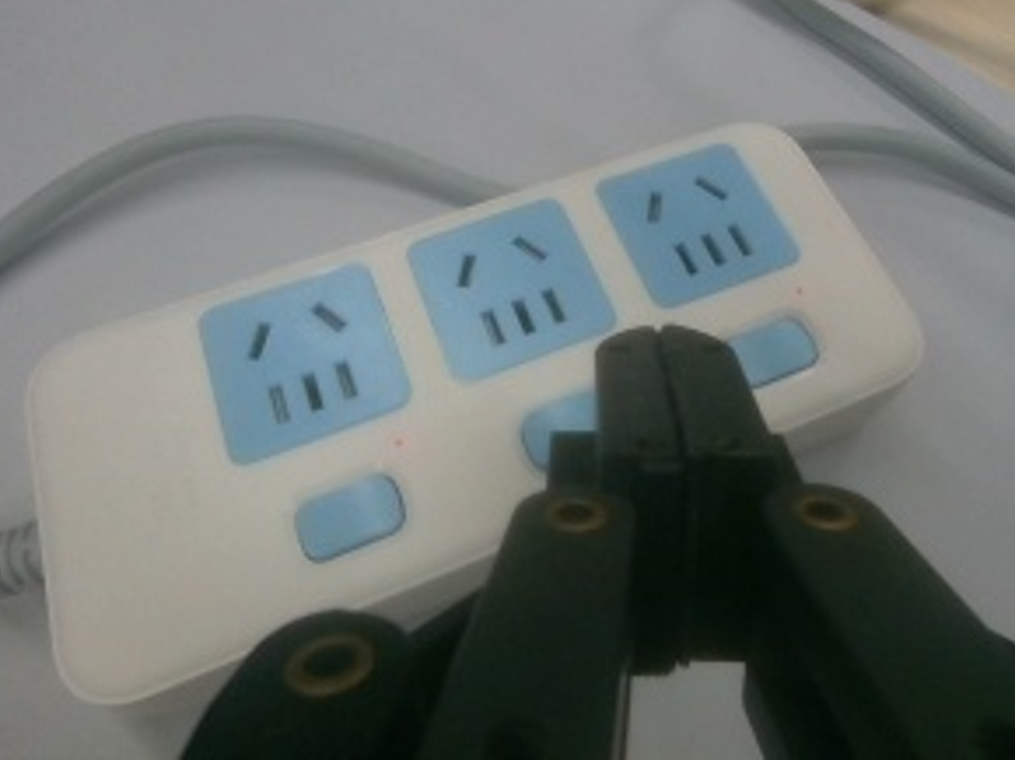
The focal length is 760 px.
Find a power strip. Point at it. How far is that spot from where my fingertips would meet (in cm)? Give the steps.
Where the fingertips would meet: at (650, 383), depth ≈ 11.2 cm
Power strip: at (460, 394), depth ≈ 14.5 cm
Forward = object depth − fingertip depth = 14.5 − 11.2 = 3.3 cm
Right of the fingertips ≈ -3.3 cm
Down from the fingertips ≈ 0.4 cm
Distance = √(forward² + right² + down²) = √(3.3² + (-3.3)² + 0.4²) = 4.7 cm
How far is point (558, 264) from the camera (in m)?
0.16
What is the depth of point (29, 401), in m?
0.14
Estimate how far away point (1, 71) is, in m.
0.21
